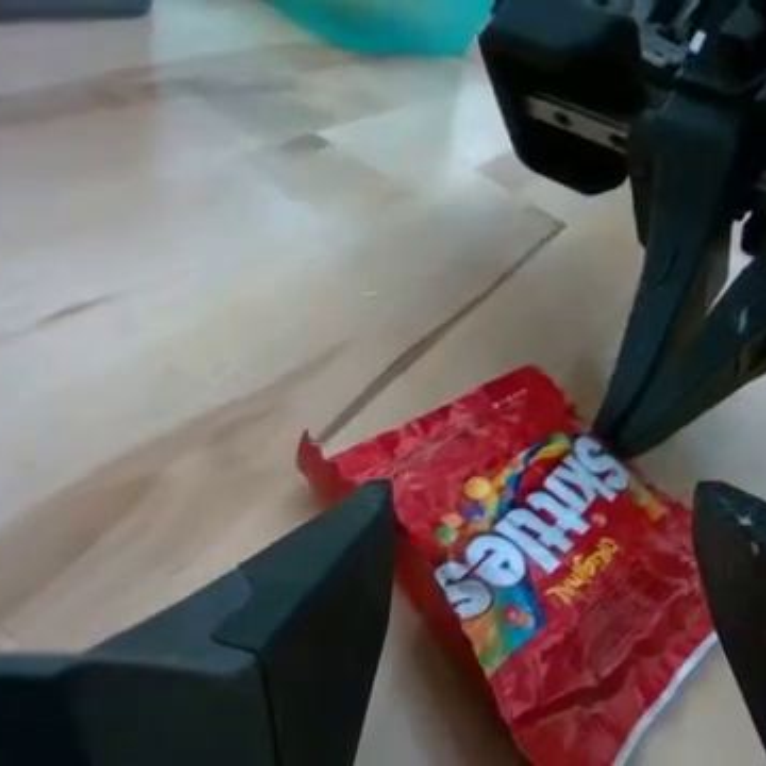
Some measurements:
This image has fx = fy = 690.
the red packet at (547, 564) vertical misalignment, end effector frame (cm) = down: 1.8
